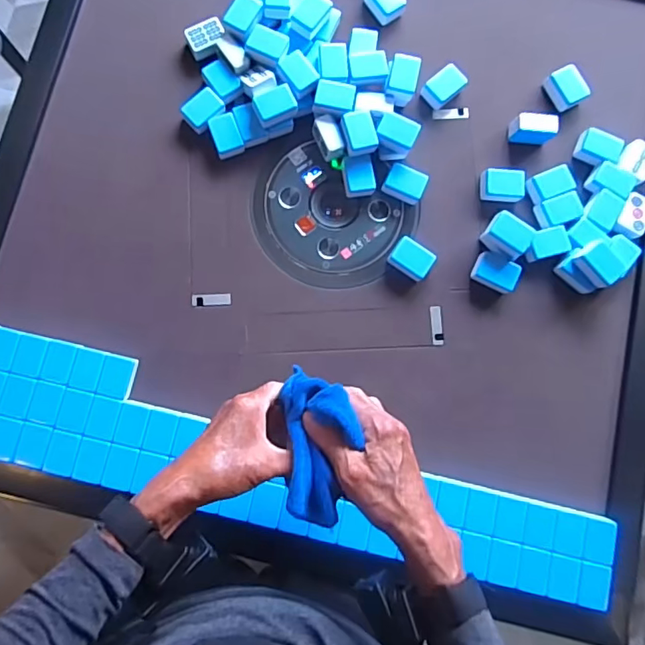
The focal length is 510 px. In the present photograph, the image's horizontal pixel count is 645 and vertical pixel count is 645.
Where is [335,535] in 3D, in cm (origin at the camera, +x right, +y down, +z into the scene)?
(1.3, 26.0, 66.6)

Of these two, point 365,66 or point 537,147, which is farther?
point 537,147

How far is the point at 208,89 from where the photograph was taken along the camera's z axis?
0.686 m

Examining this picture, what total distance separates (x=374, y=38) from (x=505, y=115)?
229 mm

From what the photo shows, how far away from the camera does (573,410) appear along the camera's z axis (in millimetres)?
740

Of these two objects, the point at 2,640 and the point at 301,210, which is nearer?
the point at 2,640

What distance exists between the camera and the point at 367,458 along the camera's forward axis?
0.459 m

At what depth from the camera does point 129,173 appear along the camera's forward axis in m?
0.702

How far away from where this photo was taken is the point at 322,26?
70.5 centimetres

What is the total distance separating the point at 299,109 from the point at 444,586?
22.53 inches

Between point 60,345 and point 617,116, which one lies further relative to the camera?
point 617,116

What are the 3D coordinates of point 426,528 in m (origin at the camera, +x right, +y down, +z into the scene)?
(0.082, 0.164, 0.441)

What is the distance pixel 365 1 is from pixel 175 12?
0.288 m

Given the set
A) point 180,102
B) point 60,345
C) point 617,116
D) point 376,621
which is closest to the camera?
point 376,621

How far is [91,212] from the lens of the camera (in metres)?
0.695

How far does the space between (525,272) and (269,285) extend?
357 mm

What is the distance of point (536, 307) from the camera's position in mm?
744

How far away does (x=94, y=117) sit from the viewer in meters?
0.688

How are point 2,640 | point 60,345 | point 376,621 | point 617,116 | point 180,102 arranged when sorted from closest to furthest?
point 2,640 → point 376,621 → point 60,345 → point 180,102 → point 617,116

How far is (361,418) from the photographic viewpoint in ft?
1.568

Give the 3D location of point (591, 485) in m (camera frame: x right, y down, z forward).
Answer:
(0.353, 0.212, 0.737)

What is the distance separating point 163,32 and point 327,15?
24.4 cm

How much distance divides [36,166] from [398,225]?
20.53 inches
